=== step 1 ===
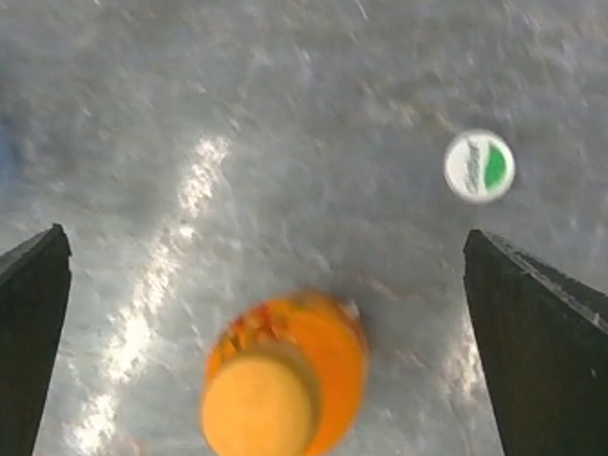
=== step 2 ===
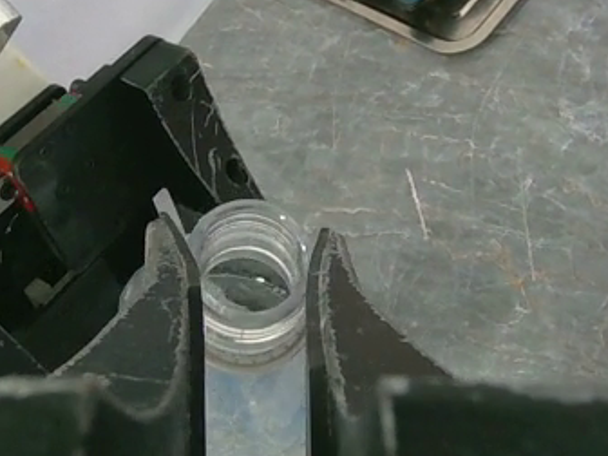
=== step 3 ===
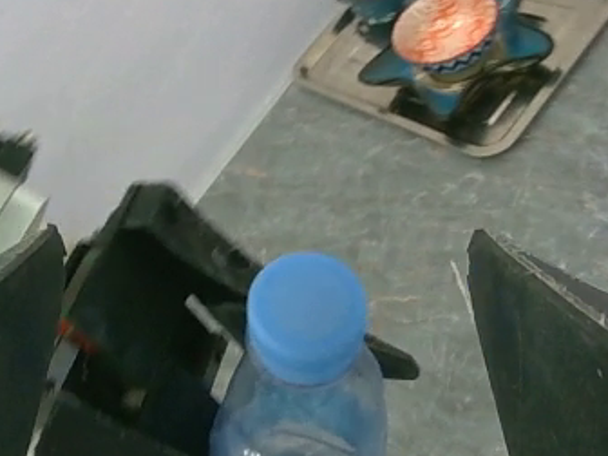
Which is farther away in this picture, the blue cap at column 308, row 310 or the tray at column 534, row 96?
tray
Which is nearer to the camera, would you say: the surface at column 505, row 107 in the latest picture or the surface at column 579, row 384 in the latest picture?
surface at column 579, row 384 in the latest picture
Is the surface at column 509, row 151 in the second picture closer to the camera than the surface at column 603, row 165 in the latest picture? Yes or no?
yes
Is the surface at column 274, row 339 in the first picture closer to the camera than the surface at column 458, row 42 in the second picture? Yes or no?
yes
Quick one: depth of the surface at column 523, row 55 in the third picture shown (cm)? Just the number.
73.2
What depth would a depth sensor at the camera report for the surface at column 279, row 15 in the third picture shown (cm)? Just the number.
97.2
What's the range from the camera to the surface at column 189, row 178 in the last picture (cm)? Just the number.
93.5
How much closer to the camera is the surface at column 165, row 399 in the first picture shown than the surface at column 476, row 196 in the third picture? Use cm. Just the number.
34.3
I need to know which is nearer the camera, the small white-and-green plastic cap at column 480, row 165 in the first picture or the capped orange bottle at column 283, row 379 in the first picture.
capped orange bottle
